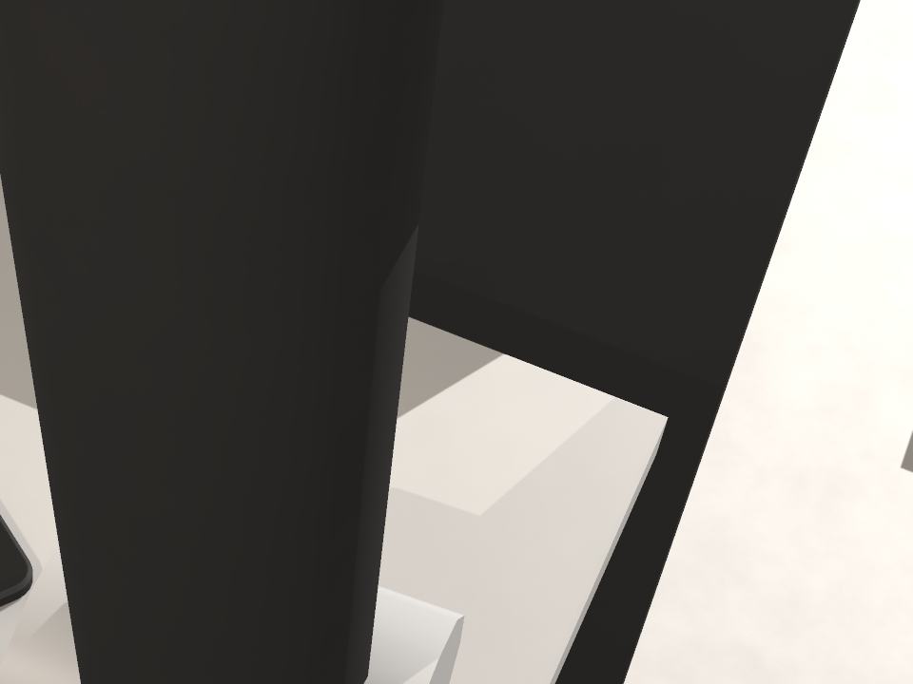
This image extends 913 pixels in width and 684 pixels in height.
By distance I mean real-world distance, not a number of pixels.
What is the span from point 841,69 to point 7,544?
1.429 metres

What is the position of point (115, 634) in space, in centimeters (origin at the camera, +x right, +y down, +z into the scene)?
(-8.3, 7.1, 51.9)

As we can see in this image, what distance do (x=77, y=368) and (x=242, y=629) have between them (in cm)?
10.3

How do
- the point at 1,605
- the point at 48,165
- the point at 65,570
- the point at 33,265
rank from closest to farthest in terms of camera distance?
the point at 48,165, the point at 33,265, the point at 65,570, the point at 1,605

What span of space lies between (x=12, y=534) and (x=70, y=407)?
0.413 meters

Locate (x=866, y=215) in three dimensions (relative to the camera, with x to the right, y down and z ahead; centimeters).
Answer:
(37.7, -11.7, 197.0)

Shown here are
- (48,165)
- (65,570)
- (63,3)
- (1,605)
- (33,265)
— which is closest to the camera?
(63,3)

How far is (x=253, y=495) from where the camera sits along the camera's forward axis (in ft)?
1.466

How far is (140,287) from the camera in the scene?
38.3 centimetres

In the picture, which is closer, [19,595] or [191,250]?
[191,250]

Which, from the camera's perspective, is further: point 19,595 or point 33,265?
point 19,595

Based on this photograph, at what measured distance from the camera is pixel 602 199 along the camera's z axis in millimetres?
1094

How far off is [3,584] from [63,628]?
22.7 centimetres

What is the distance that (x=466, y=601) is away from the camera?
0.848 meters

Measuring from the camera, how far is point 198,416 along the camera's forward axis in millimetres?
417

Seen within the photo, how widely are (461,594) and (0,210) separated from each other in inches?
11.01

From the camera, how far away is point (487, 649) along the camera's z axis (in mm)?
835

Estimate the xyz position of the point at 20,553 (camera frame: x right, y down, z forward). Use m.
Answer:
(-0.168, 0.082, 0.827)

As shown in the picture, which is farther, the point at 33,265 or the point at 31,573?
the point at 31,573

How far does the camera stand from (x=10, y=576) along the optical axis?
0.819 m

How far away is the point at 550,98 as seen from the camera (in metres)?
1.061

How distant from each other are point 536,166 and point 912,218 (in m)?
0.958

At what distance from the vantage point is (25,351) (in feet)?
2.963
